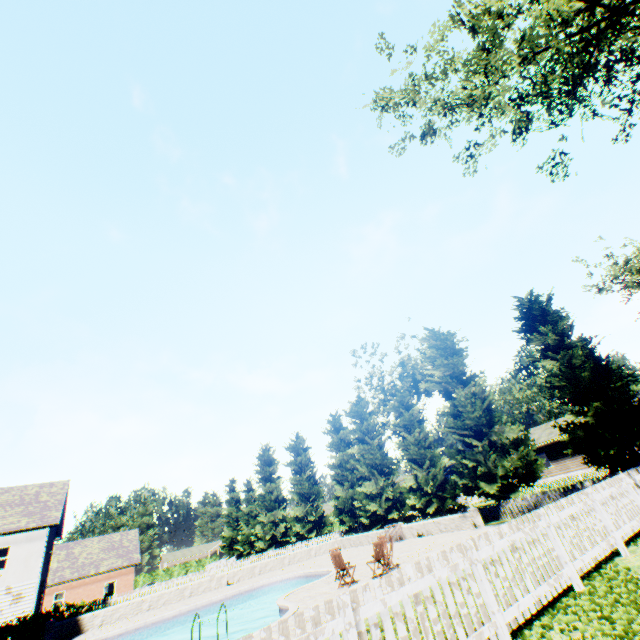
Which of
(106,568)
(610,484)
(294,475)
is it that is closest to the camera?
(610,484)

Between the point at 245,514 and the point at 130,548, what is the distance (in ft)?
51.7

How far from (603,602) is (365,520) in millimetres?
25276

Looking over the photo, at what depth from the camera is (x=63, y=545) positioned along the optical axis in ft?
141

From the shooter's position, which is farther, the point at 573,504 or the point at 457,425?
the point at 457,425

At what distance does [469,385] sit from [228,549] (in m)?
47.4

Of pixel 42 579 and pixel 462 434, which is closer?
pixel 462 434

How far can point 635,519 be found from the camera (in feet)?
28.5

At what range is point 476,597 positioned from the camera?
496cm

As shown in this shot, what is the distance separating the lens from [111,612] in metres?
19.4

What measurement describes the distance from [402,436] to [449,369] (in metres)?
7.53

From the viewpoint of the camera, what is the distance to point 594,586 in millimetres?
6168

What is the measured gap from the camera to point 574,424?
1888cm

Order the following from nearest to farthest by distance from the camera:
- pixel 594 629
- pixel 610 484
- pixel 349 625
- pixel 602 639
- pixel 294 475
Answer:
pixel 349 625 < pixel 602 639 < pixel 594 629 < pixel 610 484 < pixel 294 475

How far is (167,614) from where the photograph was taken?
1705 cm

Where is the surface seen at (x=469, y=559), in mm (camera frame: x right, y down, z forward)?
(2445, 3918, 5234)

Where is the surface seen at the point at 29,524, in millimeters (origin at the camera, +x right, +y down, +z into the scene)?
(-23234, 16356, 25594)

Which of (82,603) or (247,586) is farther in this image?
(82,603)

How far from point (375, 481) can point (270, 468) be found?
21.0 m

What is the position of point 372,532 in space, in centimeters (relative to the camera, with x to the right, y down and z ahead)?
(411, 1665, 2508)

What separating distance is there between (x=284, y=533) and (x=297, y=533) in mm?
8986

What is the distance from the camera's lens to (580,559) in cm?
663

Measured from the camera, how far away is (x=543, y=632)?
493 cm
